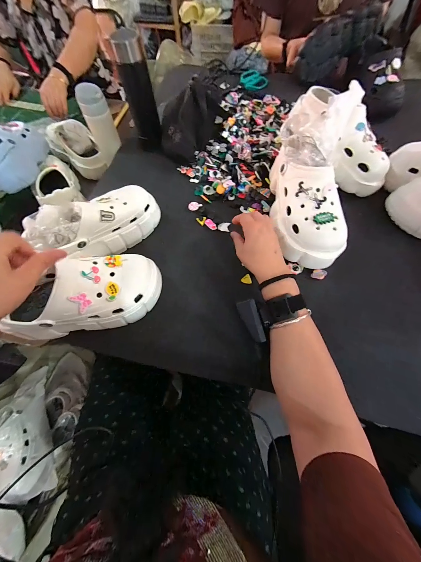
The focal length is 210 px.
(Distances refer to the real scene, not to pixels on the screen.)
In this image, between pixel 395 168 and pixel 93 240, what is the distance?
2.044 ft

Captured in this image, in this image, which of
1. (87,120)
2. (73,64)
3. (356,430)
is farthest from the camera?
(73,64)

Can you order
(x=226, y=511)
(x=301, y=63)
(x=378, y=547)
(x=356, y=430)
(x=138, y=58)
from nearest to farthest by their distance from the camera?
(x=378, y=547) < (x=356, y=430) < (x=226, y=511) < (x=138, y=58) < (x=301, y=63)

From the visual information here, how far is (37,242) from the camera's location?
0.328m

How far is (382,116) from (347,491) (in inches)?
32.04

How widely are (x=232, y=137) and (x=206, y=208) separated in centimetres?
22.9

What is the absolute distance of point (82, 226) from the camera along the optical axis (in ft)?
1.141

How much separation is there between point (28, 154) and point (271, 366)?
31.09 inches

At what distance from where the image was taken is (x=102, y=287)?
1.056 feet

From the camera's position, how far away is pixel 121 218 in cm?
38.7

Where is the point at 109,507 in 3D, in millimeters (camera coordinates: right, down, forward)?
(-175, 392, 366)

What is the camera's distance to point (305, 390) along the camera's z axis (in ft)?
0.907

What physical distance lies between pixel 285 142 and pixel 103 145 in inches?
19.54

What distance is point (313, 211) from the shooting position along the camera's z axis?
1.214 feet

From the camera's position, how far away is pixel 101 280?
32.2 centimetres

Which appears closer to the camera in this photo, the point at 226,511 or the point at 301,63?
the point at 226,511

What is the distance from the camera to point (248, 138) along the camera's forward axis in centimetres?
54.1

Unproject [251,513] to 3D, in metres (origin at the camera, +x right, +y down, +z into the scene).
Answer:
(0.072, 0.405, 0.370)

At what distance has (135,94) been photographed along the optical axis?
0.479 m

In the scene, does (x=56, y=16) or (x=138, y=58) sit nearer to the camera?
(x=138, y=58)

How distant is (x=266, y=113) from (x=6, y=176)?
698mm

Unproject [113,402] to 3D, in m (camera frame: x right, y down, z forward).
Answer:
(-0.218, 0.272, 0.477)

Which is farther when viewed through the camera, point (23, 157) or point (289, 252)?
point (23, 157)
